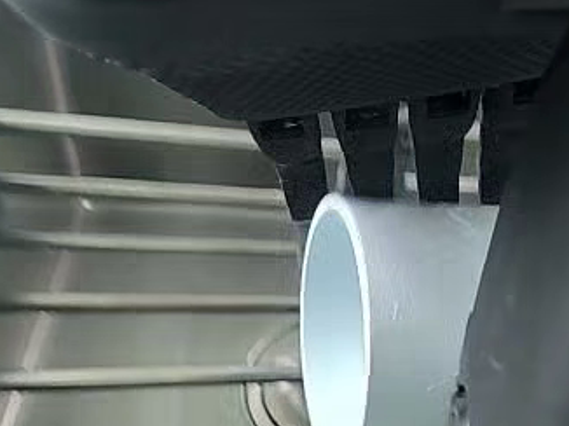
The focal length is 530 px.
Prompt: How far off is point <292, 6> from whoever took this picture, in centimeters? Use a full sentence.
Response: From where the picture was taken, point <292, 6> is about 6 centimeters away.

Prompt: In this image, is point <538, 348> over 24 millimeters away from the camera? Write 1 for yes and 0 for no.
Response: 1

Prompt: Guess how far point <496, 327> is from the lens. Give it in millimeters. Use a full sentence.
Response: Seen from the camera, point <496, 327> lies at a depth of 67 millimeters.

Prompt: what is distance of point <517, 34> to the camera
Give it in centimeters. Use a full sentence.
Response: The range from the camera to point <517, 34> is 6 centimeters.

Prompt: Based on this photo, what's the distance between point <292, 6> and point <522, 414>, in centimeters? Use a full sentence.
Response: The Euclidean distance from point <292, 6> to point <522, 414> measures 6 centimeters.

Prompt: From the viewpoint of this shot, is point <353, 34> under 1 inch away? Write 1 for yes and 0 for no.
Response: 0

